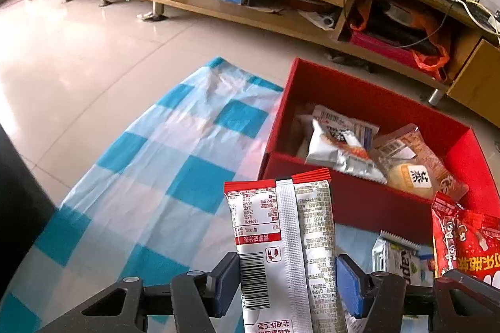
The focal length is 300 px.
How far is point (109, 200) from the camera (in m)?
0.252
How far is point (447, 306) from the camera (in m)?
0.075
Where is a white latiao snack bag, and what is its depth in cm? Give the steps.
Position in the image: (311, 187)
Opposite edges: (304, 259), (335, 255)
Span in the image = sqrt((335 - 304)**2 + (259 - 255)**2) = 31 px
Real span ~ 1.6 cm
Distance = focal length * real span / span in the image = 300 * 1.6 / 31 = 15.5 cm
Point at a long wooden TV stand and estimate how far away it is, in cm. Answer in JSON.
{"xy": [479, 82], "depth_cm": 73.7}
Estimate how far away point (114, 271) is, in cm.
21.9
